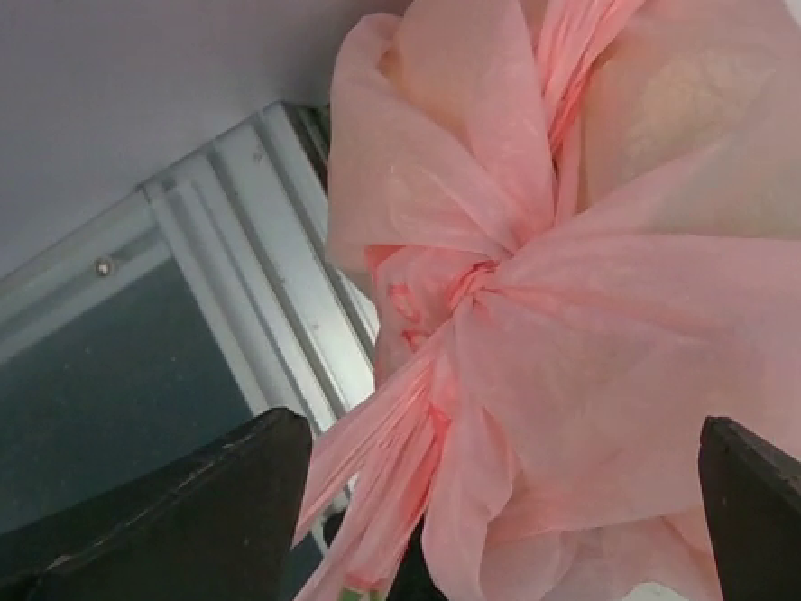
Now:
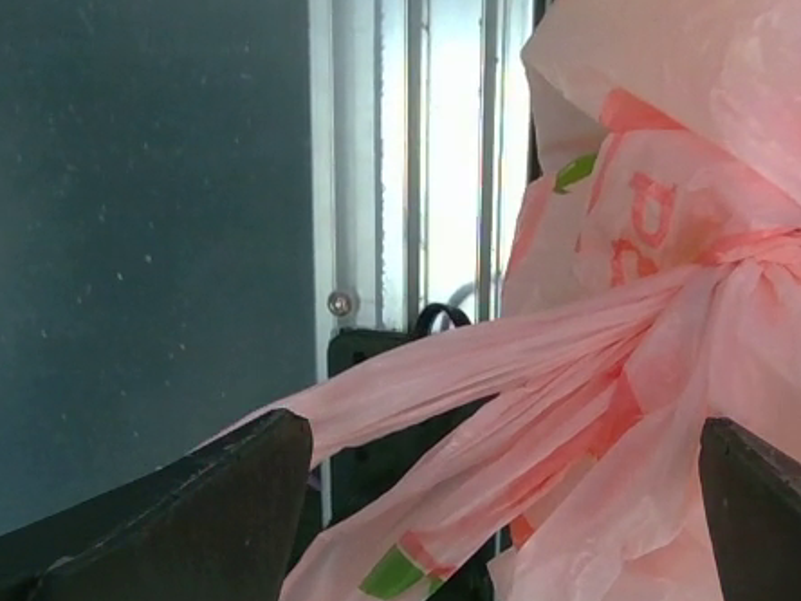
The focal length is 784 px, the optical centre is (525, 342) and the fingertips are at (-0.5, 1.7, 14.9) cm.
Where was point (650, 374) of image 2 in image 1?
[444, 396]
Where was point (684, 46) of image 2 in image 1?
[372, 203]
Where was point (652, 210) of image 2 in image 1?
[403, 301]
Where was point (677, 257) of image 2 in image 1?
[437, 321]
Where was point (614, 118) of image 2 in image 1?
[371, 265]
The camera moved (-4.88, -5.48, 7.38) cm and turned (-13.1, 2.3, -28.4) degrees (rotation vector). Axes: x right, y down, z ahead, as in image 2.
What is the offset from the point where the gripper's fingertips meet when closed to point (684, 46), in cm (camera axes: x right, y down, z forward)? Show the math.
Same point in image 1: (372, 203)
Lens distortion: small
Without the rotation = (372, 203) rotated by (13.1, -2.3, 28.4) degrees = (465, -59)
Parallax in x = 465 − 684 = -219 px
Pixels from centre = 465 − 525 = -60 px
Depth = (focal length × move right − pixels from centre × move ahead) ÷ parallax = (784 × (-4.88) − (-60) × 7.38) ÷ (-219) = (-3825.92 − (-442.8)) ÷ (-219) = -3383.12 ÷ (-219) = 15.4 cm
Right of the camera = (x − centre x) × depth ÷ focal length = (684 − 525) × 15.4 ÷ 784 = 3.1 cm
Down from the camera = (y − centre y) × depth ÷ focal length = (46 − 342) × 15.4 ÷ 784 = -5.8 cm
Offset = (right, down, depth) − fingertips = (3.1, -5.8, 15.4) − (-0.5, 1.7, 14.9) = (3.6, -7.5, 0.5) cm
If I closed now, would that point be between the fingertips? no
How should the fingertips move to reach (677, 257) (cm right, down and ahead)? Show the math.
Same point in image 1: (437, 321)
Lens distortion: small
Without the rotation = (437, 321) rotated by (13.1, -2.3, 28.4) degrees = (469, 94)
Parallax in x = 469 − 677 = -208 px
Pixels from centre = 469 − 525 = -56 px
Depth = (focal length × move right − pixels from centre × move ahead) ÷ parallax = (784 × (-4.88) − (-56) × 7.38) ÷ (-208) = (-3825.92 − (-413.28)) ÷ (-208) = -3412.64 ÷ (-208) = 16.4 cm
Right of the camera = (x − centre x) × depth ÷ focal length = (677 − 525) × 16.4 ÷ 784 = 3.2 cm
Down from the camera = (y − centre y) × depth ÷ focal length = (257 − 342) × 16.4 ÷ 784 = -1.8 cm
Offset = (right, down, depth) − fingertips = (3.2, -1.8, 16.4) − (-0.5, 1.7, 14.9) = (3.7, -3.5, 1.5) cm
If I closed now, would that point be between the fingertips? no
